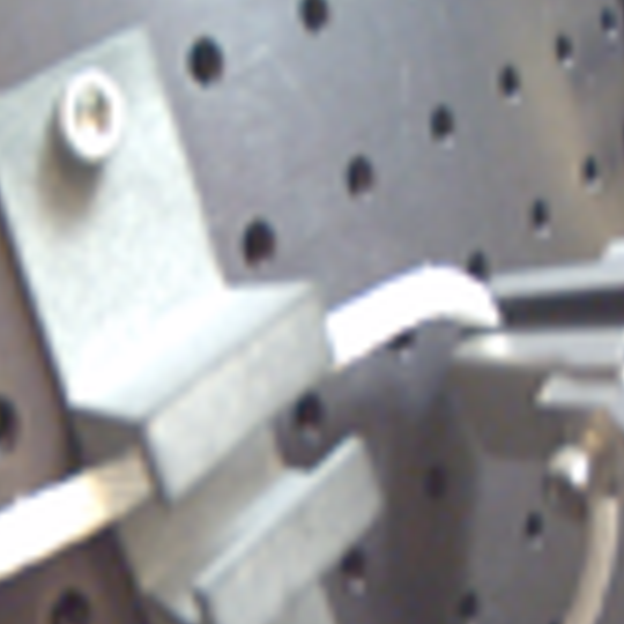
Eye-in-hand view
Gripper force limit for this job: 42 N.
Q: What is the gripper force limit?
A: The gripper force limit is 42 N.
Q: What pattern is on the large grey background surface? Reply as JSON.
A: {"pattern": "regular grid of round dark holes"}
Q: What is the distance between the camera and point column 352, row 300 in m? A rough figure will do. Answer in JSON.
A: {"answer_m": 0.14}
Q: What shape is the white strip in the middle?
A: It is a long band that curves downward at its right end.
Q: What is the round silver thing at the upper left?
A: It is the head of a screw or bolt fastening the metal bracket.
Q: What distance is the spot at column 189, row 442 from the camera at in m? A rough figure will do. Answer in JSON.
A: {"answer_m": 0.09}
